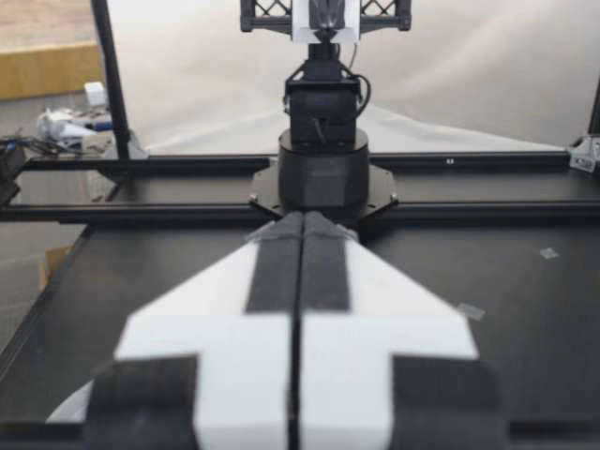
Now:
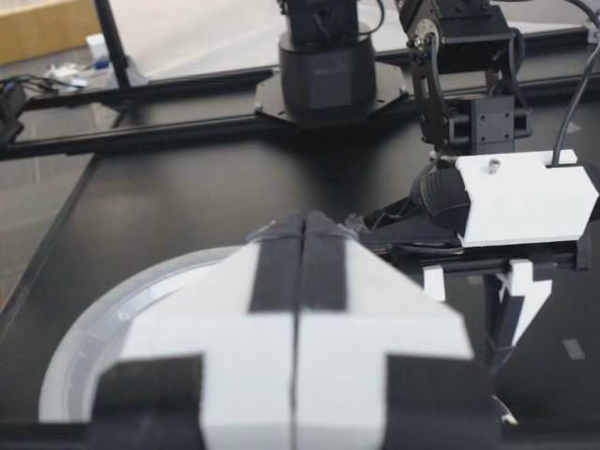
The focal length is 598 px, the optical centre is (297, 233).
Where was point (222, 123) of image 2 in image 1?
[217, 209]
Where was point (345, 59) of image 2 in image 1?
[341, 164]
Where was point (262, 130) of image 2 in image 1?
[255, 220]
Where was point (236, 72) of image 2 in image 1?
[234, 157]
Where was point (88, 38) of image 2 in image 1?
[87, 85]
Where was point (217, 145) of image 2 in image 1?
[209, 231]
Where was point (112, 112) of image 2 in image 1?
[108, 182]
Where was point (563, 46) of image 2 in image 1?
[546, 167]
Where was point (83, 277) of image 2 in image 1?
[65, 359]
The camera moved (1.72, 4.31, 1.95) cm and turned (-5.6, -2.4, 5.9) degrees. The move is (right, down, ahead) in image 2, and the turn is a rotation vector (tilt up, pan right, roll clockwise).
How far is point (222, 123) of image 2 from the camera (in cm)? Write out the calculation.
In image 1: (217, 209)
Lens distortion: small
Corrected for the turn = (217, 209) rotated by (5.6, 2.4, -5.9) degrees = (237, 158)
Disparity in y = 158 - 123 = 35 px
Pixels from centre = 158 - 233 = -75 px
Depth = (focal length · move down - pixels from centre · move ahead) / disparity = (598 · 4.31 - (-75) · 1.95) / 35 = (2577.38 - (-146.25)) / 35 = 2723.63 / 35 = 77.8 cm
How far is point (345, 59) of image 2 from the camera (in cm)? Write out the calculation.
In image 1: (341, 164)
Lens distortion: small
Corrected for the turn = (341, 164) rotated by (5.6, 2.4, -5.9) degrees = (357, 98)
Disparity in y = 98 - 59 = 39 px
Pixels from centre = 98 - 233 = -135 px
Depth = (focal length · move down - pixels from centre · move ahead) / disparity = (598 · 4.31 - (-135) · 1.95) / 39 = (2577.38 - (-263.25)) / 39 = 2840.63 / 39 = 72.8 cm
